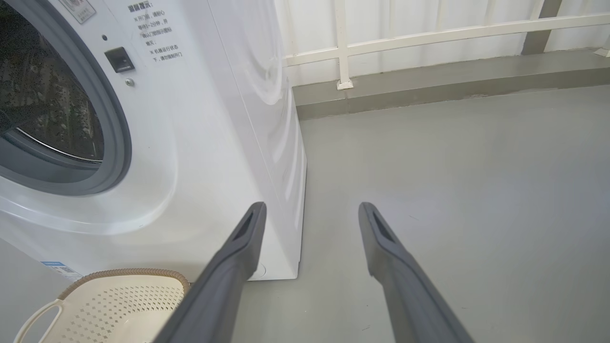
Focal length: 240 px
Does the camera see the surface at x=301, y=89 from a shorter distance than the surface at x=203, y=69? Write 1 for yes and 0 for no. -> 0
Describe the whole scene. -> A white front-loading washing machine stands on a smooth grey floor, with a cream-coloured basket in front of it. A white railing runs along a low grey ledge at the back. Two dark gripper fingers reach in from the bottom of the picture.
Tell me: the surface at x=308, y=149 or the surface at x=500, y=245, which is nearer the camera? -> surface at x=500, y=245
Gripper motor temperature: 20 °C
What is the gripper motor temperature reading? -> 20 °C
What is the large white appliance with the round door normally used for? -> It is used for washing clothes and other laundry.
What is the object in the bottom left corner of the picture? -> A plastic laundry basket
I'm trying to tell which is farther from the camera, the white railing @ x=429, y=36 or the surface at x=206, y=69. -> white railing @ x=429, y=36
